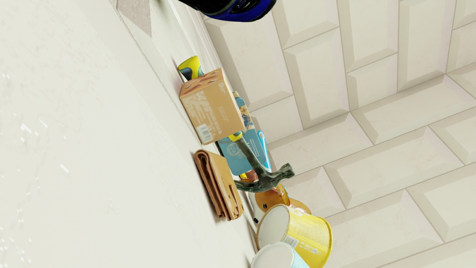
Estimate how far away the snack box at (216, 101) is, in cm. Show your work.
Edge pixels: (197, 77), (222, 138)
True size ≈ 11.4 cm
Size in pixels = √((222 − 197)² + (138 − 77)²) = 66 px
Focal length ≈ 340 px
Distance = focal length × true size ÷ size in pixels = 340 × 11.4 ÷ 66 = 58.7 cm
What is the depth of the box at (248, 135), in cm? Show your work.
Edge pixels: (235, 98), (266, 162)
True size ≈ 15.6 cm
Size in pixels = √((266 − 235)² + (162 − 98)²) = 71 px
Distance = focal length × true size ÷ size in pixels = 340 × 15.6 ÷ 71 = 74.7 cm
